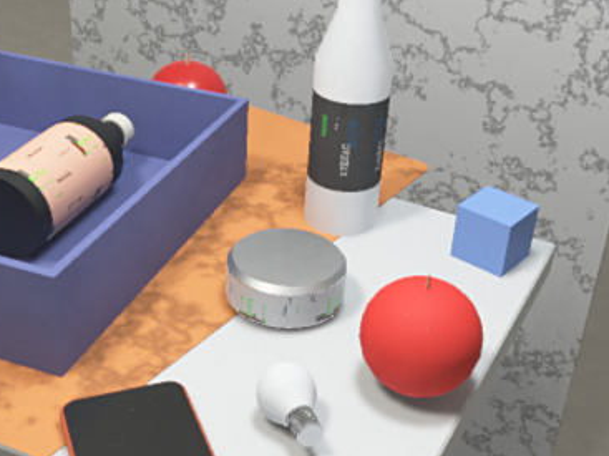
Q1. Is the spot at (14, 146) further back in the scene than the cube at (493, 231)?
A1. Yes

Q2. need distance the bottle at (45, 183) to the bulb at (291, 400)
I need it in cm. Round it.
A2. 26

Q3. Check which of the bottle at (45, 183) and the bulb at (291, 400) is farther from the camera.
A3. bottle

